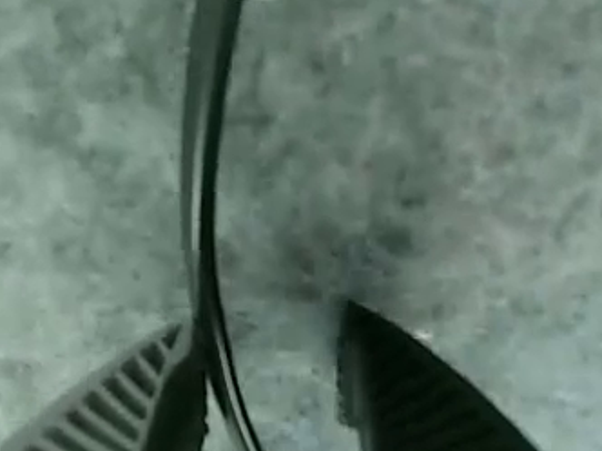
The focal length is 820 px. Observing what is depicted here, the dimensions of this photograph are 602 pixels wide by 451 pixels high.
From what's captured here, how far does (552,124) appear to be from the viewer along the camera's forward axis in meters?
0.127

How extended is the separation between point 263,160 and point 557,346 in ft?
0.199

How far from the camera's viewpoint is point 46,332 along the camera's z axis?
13.9 cm

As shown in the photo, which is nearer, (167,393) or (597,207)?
(167,393)

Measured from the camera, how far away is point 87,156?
12.6cm

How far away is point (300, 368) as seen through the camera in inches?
5.64

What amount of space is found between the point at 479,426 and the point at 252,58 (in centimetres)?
6.0

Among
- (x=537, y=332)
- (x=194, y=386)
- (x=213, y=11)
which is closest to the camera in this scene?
(x=213, y=11)

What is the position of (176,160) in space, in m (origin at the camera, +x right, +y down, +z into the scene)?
(-0.020, -0.010, 0.127)

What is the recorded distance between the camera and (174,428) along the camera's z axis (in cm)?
10.9

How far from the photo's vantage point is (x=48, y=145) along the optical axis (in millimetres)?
125

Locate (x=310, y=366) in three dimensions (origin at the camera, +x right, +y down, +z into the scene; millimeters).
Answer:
(2, 25, 143)

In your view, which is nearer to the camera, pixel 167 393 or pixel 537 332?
pixel 167 393

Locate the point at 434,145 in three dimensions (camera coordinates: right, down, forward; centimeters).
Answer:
(2.1, -1.2, 12.7)

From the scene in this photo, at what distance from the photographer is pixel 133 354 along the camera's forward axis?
0.386ft

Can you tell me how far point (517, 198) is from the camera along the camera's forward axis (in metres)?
0.132

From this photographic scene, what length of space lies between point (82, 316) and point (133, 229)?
19 millimetres

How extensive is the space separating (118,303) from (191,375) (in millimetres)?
26

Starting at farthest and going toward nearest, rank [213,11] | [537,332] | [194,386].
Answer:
1. [537,332]
2. [194,386]
3. [213,11]

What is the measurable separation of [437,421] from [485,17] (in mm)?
57

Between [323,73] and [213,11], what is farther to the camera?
[323,73]

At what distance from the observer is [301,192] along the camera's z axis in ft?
0.425

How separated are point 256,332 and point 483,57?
0.190ft
